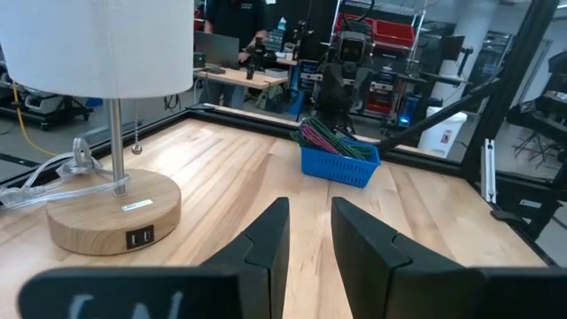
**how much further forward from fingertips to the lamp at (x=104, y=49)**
13.8 centimeters.

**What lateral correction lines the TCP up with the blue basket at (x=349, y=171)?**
Right: 10.8 centimeters.

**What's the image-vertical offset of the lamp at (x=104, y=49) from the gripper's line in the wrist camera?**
Up: 6.2 centimeters.

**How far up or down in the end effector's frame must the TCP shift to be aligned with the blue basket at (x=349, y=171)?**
Down: 14.6 centimeters.

